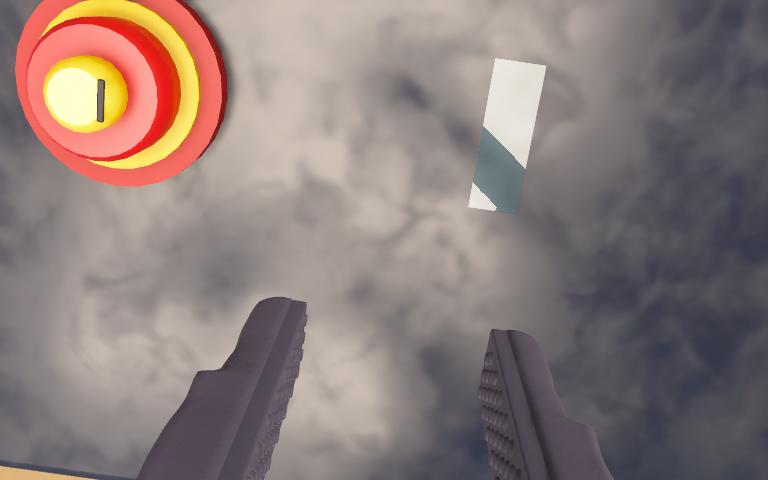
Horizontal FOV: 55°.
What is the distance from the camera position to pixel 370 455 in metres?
0.424

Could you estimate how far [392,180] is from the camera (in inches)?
14.78

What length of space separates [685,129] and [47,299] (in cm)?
34.6

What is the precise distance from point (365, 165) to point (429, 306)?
8.4cm

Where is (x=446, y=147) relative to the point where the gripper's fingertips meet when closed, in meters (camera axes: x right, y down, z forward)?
(0.029, -0.071, 0.202)

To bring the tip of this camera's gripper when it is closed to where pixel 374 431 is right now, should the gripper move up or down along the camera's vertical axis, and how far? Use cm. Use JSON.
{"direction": "down", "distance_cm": 8.5}

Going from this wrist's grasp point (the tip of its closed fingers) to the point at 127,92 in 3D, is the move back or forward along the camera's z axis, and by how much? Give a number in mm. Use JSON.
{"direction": "forward", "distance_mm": 157}

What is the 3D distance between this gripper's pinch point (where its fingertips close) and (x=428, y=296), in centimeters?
22.8

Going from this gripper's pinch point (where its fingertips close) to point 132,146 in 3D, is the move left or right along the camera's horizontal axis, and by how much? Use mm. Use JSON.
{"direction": "left", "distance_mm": 115}

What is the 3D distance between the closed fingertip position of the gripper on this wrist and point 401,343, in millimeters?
238

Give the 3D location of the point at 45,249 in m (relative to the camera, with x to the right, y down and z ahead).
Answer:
(-0.181, 0.005, 0.393)

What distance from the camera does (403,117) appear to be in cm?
36.6

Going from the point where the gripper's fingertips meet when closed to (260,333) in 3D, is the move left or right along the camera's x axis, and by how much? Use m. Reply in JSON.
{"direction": "left", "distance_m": 0.027}

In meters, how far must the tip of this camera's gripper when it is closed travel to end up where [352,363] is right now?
0.245

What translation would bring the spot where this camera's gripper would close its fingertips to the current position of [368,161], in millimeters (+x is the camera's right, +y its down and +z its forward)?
(-10, -64, 206)

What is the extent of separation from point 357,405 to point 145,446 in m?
0.127

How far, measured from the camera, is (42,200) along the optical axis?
0.385 m

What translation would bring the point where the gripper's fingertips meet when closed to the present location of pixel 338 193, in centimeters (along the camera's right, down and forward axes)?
(-2.6, -4.8, 21.1)

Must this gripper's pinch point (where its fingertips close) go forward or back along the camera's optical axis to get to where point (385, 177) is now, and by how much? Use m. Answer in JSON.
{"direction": "forward", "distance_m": 0.208}

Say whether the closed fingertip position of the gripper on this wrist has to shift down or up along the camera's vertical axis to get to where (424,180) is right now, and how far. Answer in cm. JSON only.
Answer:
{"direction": "up", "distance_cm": 5.5}
